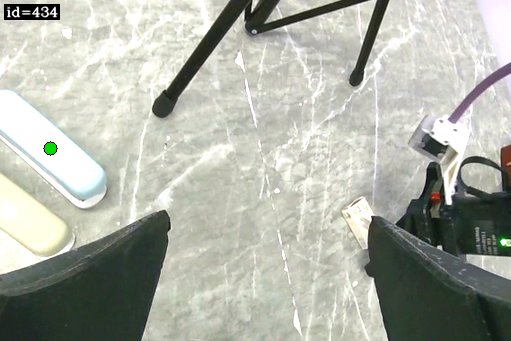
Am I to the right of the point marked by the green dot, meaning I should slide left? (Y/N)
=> Y.
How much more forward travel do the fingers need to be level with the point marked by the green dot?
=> Approx. 99 millimeters.
